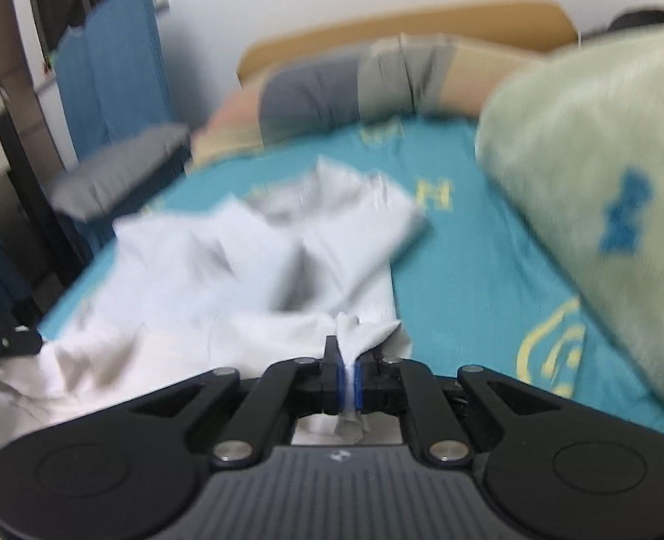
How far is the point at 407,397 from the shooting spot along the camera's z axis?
78 millimetres

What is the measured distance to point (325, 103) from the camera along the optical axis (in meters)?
0.558

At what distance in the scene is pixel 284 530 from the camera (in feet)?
0.134

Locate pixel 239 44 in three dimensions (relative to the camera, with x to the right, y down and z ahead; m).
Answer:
(-0.282, -0.671, 0.937)

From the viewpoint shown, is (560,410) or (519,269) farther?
(519,269)

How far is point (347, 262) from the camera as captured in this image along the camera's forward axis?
0.860 feet

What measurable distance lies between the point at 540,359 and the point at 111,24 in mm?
1305

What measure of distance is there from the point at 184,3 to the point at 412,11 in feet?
2.365

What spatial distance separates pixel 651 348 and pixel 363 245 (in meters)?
0.213

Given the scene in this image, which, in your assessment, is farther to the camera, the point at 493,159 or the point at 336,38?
the point at 336,38

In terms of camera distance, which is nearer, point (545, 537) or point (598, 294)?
point (545, 537)

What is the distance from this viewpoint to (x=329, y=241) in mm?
282

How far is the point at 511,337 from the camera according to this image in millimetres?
218

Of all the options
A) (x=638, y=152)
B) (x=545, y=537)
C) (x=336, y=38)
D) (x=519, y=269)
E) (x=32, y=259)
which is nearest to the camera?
(x=545, y=537)

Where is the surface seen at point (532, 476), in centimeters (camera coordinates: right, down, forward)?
(3.2, 3.4, 4.7)

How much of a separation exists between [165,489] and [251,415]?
25 mm

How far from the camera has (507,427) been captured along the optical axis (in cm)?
6.0

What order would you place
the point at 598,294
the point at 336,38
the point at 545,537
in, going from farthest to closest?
1. the point at 336,38
2. the point at 598,294
3. the point at 545,537

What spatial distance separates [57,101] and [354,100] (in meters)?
1.630

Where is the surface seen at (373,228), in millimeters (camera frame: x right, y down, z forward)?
(33, -34, 295)

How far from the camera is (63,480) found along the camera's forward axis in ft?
0.136

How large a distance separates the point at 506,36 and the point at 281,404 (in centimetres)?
89.5

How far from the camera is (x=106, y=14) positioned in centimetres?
79.7
